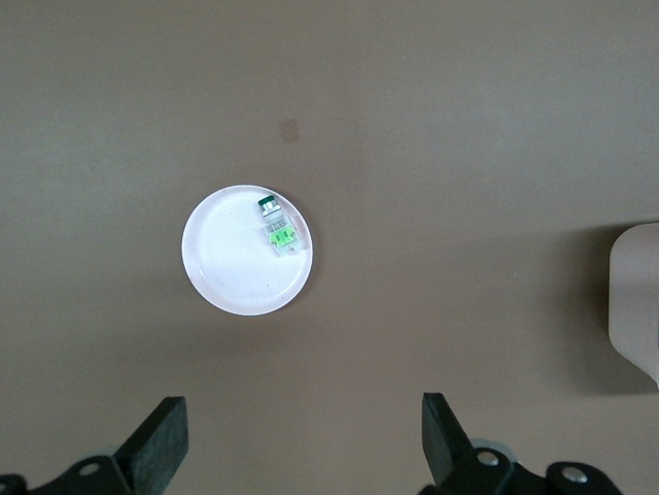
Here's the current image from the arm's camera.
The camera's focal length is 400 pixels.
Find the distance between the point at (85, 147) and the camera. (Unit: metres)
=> That's 0.565 m.
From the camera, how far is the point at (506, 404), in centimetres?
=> Roughly 60.2 cm.
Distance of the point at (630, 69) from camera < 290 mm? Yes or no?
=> no
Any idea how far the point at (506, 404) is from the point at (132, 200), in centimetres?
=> It's about 63.2 cm.
